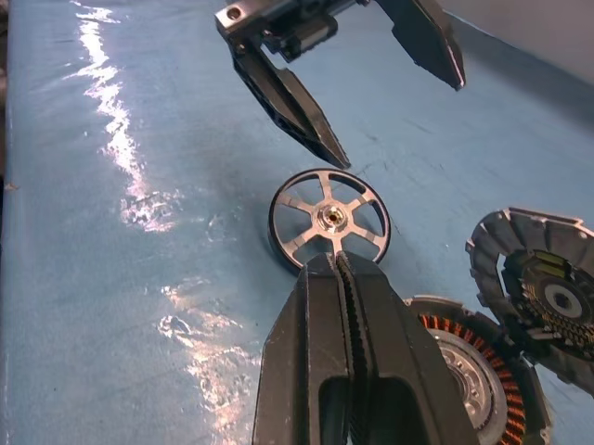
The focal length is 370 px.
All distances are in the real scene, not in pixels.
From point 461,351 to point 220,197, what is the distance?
0.625 ft

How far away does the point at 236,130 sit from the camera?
337 millimetres

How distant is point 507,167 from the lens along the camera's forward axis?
0.356 m

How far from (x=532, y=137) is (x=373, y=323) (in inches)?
16.91

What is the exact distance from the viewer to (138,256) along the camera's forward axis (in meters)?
0.235

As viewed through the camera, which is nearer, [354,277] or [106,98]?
[354,277]

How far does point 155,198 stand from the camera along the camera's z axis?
0.270 m

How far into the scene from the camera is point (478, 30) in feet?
2.126

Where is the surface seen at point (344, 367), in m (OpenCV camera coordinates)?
(0.009, 0.024, 0.062)

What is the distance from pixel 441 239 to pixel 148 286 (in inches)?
8.36

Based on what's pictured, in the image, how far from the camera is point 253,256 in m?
0.249

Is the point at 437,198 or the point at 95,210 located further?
the point at 437,198

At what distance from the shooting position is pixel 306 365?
62 millimetres

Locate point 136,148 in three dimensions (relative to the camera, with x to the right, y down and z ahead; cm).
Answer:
(-13.1, -6.3, 30.4)

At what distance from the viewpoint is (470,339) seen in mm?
197

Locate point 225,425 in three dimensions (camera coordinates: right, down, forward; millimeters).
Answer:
(-33, 99, 178)

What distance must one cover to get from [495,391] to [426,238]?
0.125 m

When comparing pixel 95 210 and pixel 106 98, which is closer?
pixel 95 210

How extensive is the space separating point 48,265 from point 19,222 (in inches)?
1.72

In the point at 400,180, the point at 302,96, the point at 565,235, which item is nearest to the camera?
the point at 565,235

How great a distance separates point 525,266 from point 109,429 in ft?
0.670

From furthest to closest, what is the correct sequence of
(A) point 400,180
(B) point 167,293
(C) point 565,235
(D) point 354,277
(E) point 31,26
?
(E) point 31,26, (A) point 400,180, (B) point 167,293, (C) point 565,235, (D) point 354,277

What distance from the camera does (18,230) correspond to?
0.232 m
